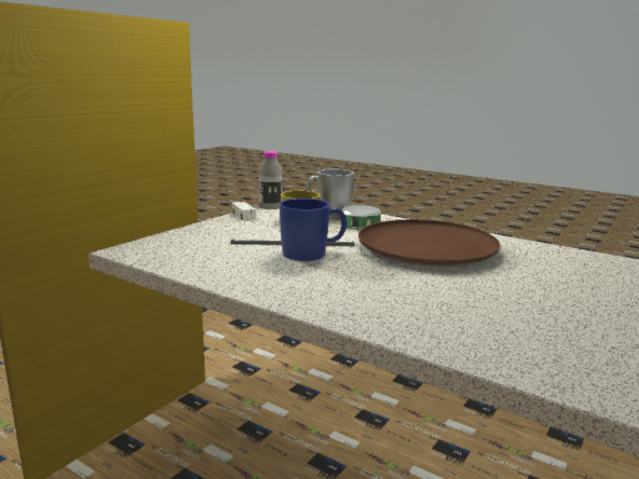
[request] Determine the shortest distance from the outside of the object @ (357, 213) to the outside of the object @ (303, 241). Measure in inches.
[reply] 5.3
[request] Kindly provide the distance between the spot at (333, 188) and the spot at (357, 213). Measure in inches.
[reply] 3.6
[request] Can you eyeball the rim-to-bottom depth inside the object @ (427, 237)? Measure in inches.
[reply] 0.7
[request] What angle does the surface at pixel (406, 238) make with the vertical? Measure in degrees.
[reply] 90
